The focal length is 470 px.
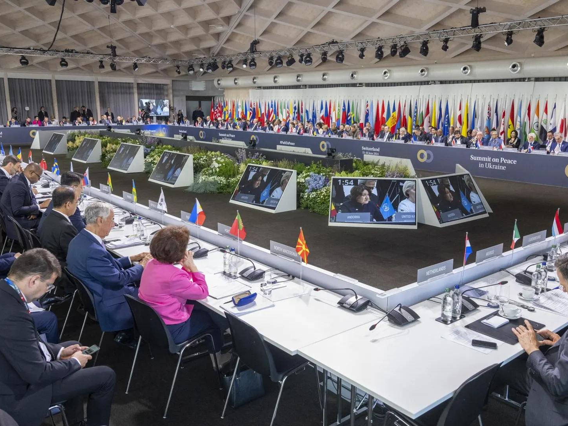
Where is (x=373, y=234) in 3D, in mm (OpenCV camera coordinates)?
(1418, 334, 7392)

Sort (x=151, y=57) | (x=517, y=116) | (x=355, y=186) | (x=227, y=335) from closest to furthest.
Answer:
(x=227, y=335)
(x=355, y=186)
(x=517, y=116)
(x=151, y=57)

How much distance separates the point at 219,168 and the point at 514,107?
35.1ft

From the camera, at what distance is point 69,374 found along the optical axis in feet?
8.81

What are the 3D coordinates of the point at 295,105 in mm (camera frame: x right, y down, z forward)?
(595, -5436, 24012)

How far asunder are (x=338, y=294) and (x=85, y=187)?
5532 millimetres

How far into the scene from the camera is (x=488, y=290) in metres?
3.50

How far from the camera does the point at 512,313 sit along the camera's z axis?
2.96 m

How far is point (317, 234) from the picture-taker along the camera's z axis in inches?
291

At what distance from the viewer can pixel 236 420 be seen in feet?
10.3

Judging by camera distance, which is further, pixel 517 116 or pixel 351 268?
pixel 517 116

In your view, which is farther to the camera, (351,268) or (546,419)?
(351,268)

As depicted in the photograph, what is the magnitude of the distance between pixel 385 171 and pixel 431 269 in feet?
17.2

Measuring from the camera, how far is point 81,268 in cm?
364

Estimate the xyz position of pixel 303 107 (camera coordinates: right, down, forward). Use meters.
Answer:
(0.98, -5.28, 23.71)

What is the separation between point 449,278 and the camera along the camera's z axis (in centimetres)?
354

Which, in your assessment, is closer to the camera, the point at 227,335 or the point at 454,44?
the point at 227,335

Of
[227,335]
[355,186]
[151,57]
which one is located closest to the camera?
[227,335]

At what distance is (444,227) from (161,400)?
5602 mm

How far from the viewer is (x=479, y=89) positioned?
16.5 meters

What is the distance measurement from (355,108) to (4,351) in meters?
20.1

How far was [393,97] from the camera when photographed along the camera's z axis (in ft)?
63.9

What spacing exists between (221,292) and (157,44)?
21974 millimetres
